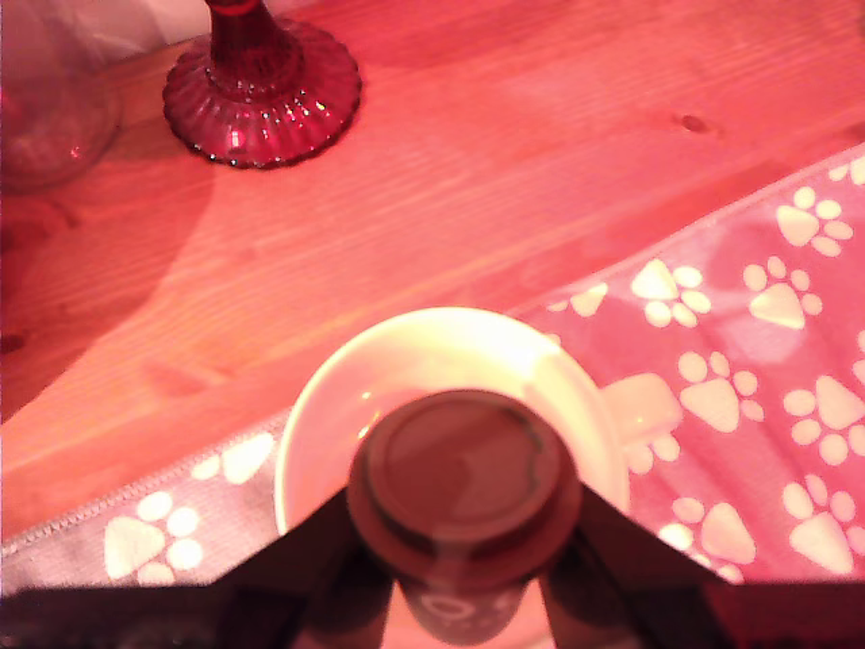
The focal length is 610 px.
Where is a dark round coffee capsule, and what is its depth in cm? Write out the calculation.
Pixel: (462, 488)
Edges: (403, 406), (526, 582)
Span in pixels = √((526 − 403)² + (582 − 406)²) = 215 px
Real span ≈ 3.2 cm
Depth = focal length × real span / span in pixels = 610 × 3.2 / 215 = 9.1 cm
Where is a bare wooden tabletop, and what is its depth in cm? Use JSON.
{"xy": [473, 177], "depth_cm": 27.4}
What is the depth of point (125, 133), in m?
0.28
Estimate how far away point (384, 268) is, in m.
0.25
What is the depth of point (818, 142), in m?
0.28
